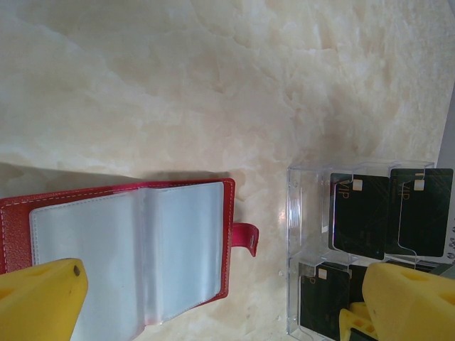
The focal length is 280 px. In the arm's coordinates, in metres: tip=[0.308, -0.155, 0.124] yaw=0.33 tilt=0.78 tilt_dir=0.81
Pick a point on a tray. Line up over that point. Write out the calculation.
Tray: pixel (293, 214)
Spot straight below the gripper: (118, 214)
Error right in the image ≈ 0.190 m
Error up in the image ≈ -0.035 m
Image right, in the arm's axes = (cos(yaw), sin(yaw)) = (cos(0.33), sin(0.33)) = (0.946, 0.324)
Image up, in the arm's axes = (-sin(yaw), cos(yaw)) = (-0.324, 0.946)
Move = error right × image right + error up × image up = 0.190 × (0.946, 0.324) + (-0.035) × (-0.324, 0.946) = (0.191, 0.028) m
Goal = tip + move = (0.308, -0.155) + (0.191, 0.028) = (0.499, -0.127) m
Length of the move = √(0.191² + 0.028²) = 0.193 m
Lined up already (within 0.02 m)? 0.193 ≥ 0.02, so no
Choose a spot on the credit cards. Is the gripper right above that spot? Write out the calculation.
Credit cards: pixel (359, 214)
Spot straight below the gripper: (118, 214)
Error right in the image ≈ 0.222 m
Error up in the image ≈ -0.030 m
Image right, in the arm's axes = (cos(yaw), sin(yaw)) = (cos(0.33), sin(0.33)) = (0.946, 0.324)
Image up, in the arm's axes = (-sin(yaw), cos(yaw)) = (-0.324, 0.946)
Move = error right × image right + error up × image up = 0.222 × (0.946, 0.324) + (-0.030) × (-0.324, 0.946) = (0.220, 0.044) m
Goal = tip + move = (0.308, -0.155) + (0.220, 0.044) = (0.528, -0.111) m
Length of the move = √(0.220² + 0.044²) = 0.224 m
Lined up (within 0.02 m)? 0.224 ≥ 0.02, so no
